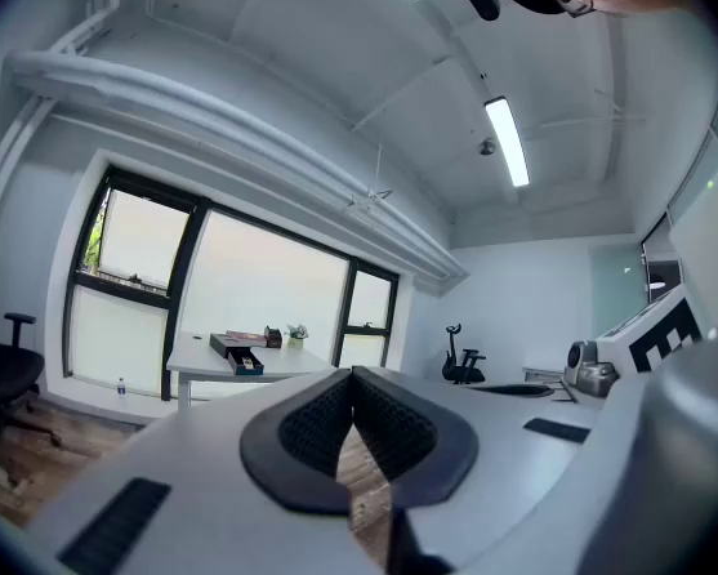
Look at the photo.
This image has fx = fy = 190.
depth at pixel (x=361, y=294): 2.51 meters
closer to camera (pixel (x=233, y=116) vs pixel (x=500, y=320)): pixel (x=233, y=116)
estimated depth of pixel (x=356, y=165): 1.83 meters
